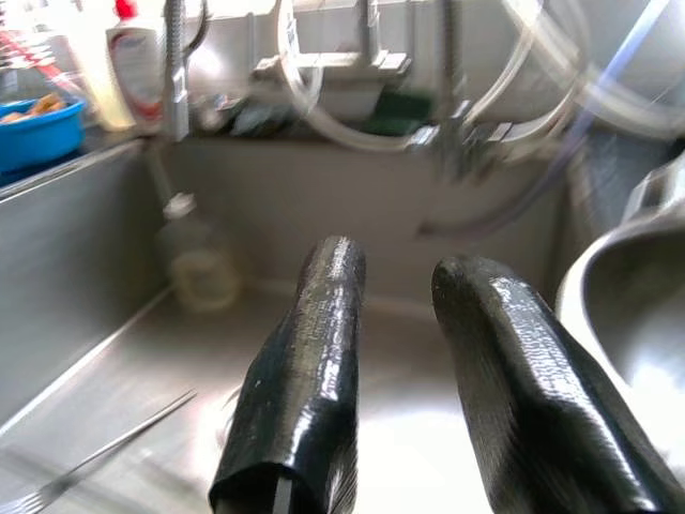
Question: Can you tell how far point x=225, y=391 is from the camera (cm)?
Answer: 49.5 centimeters

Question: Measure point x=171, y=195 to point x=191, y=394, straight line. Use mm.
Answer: 290 millimeters

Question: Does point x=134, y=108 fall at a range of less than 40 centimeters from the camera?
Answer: No

